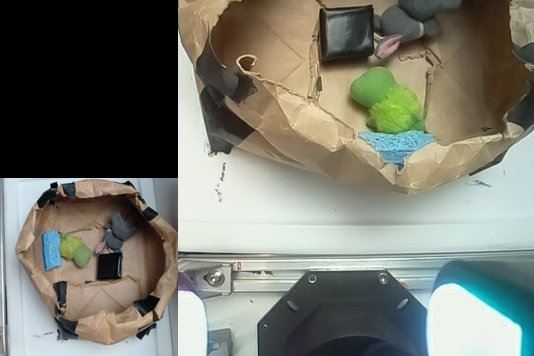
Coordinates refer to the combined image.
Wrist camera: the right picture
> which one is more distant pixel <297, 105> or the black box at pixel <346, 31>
The farther one is the black box at pixel <346, 31>.
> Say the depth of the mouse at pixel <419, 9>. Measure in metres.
0.267m from the camera.
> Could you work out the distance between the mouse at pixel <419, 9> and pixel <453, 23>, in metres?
Around 0.056m.
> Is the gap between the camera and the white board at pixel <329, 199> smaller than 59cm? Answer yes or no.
Yes
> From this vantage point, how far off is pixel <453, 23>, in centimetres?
Maybe 30.6cm.
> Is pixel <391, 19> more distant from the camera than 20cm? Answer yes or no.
Yes
